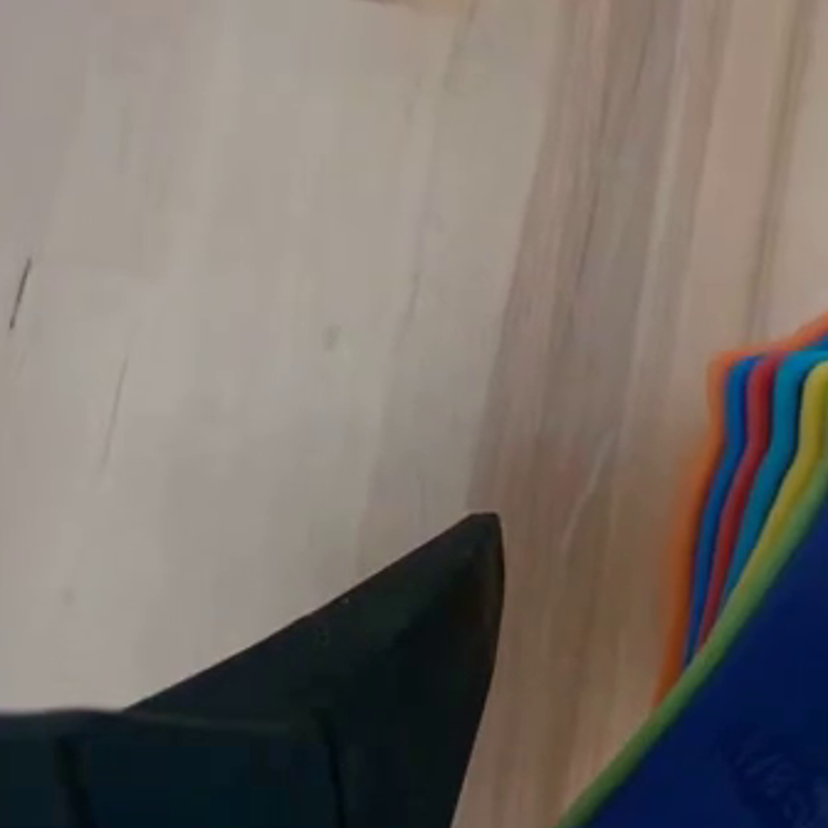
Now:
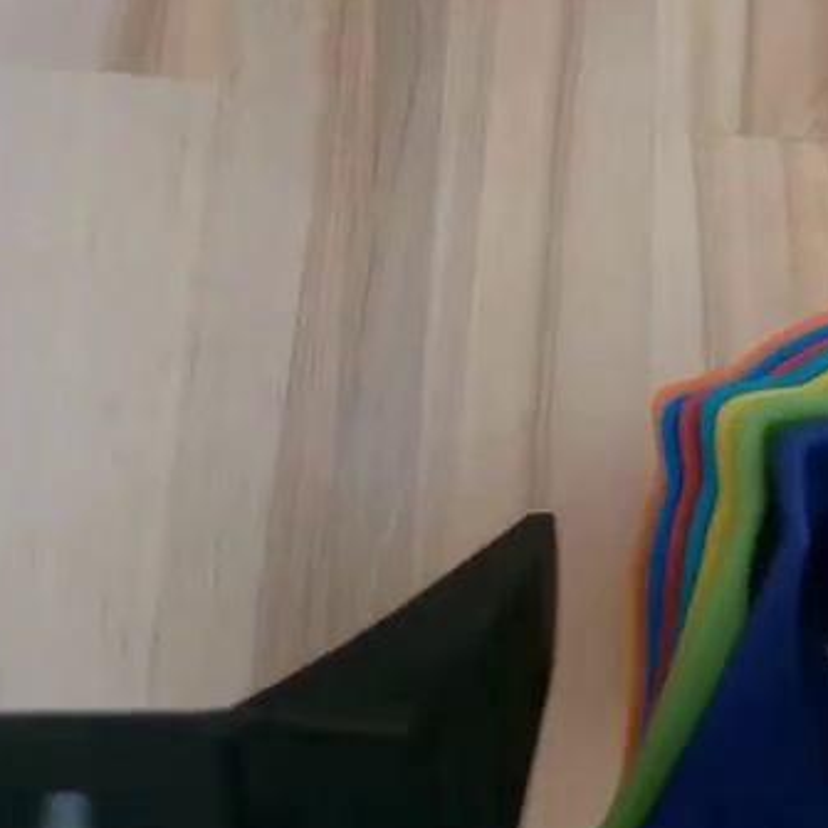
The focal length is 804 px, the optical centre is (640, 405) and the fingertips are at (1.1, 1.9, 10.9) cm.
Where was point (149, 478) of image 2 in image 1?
[362, 411]
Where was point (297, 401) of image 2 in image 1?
[513, 344]
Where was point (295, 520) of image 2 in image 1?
[499, 463]
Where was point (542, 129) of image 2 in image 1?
[771, 99]
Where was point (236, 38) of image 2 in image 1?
out of view
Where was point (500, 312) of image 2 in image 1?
[720, 279]
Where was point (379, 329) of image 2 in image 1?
[598, 281]
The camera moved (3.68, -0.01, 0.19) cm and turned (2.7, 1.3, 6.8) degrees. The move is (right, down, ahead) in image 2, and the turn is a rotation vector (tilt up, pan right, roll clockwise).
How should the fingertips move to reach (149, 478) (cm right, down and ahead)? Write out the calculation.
Match in image 1: (362, 411)
Lens distortion: small
Without the rotation = (362, 411) rotated by (-2.7, -1.3, -6.8) degrees = (346, 483)
Parallax in x = 346 − 149 = 197 px
Pixels from centre = 346 − 640 = -294 px
Depth = (focal length × move right − pixels from centre × move ahead) ÷ parallax = (804 × 3.68 − (-294) × 0.19) ÷ 197 = (2958.72 − (-55.86)) ÷ 197 = 3014.58 ÷ 197 = 15.3 cm
Right of the camera = (x − centre x) × depth ÷ focal length = (149 − 640) × 15.3 ÷ 804 = -9.3 cm
Down from the camera = (y − centre y) × depth ÷ focal length = (478 − 405) × 15.3 ÷ 804 = 1.4 cm
Offset = (right, down, depth) − fingertips = (-9.3, 1.4, 15.3) − (1.1, 1.9, 10.9) = (-10.4, -0.5, 4.4) cm
Is that point where the fingertips would close? no
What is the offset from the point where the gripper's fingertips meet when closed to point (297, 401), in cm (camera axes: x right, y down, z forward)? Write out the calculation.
Match in image 1: (513, 344)
Lens distortion: small
Without the rotation = (513, 344) rotated by (-2.7, -1.3, -6.8) degrees = (490, 398)
Parallax in x = 490 − 297 = 193 px
Pixels from centre = 490 − 640 = -150 px
Depth = (focal length × move right − pixels from centre × move ahead) ÷ parallax = (804 × 3.68 − (-150) × 0.19) ÷ 193 = (2958.72 − (-28.5)) ÷ 193 = 2987.22 ÷ 193 = 15.5 cm
Right of the camera = (x − centre x) × depth ÷ focal length = (297 − 640) × 15.5 ÷ 804 = -6.6 cm
Down from the camera = (y − centre y) × depth ÷ focal length = (401 − 405) × 15.5 ÷ 804 = -0.1 cm
Offset = (right, down, depth) − fingertips = (-6.6, -0.1, 15.5) − (1.1, 1.9, 10.9) = (-7.7, -2.0, 4.6) cm
Is that point where the fingertips would close? no
